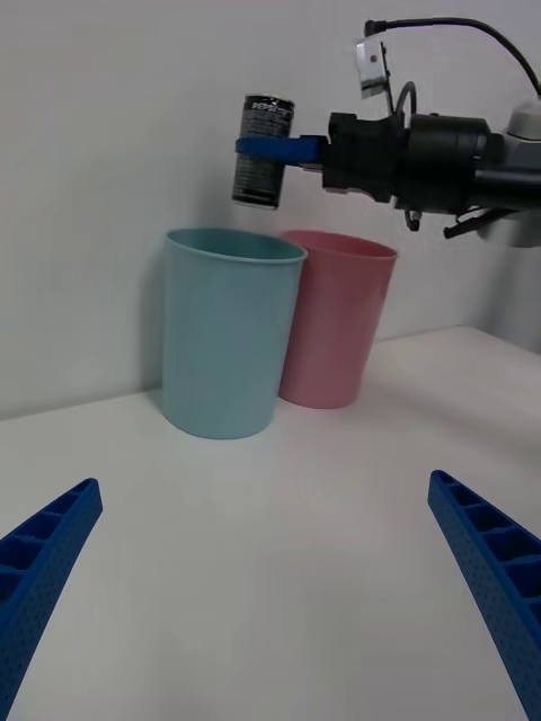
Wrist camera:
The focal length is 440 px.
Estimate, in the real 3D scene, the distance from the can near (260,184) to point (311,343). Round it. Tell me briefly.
Roughly 21 cm in a straight line.
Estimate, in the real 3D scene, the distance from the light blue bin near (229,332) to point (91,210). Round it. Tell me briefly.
Roughly 20 cm in a straight line.
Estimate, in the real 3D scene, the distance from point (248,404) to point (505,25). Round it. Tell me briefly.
Roughly 82 cm in a straight line.
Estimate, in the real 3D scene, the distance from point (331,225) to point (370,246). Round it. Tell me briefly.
Roughly 9 cm in a straight line.
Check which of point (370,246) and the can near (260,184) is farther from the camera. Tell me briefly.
I'd go with point (370,246).
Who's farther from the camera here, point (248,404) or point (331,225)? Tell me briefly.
Point (331,225) is the farther one.
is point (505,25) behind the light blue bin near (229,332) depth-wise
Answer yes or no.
Yes.
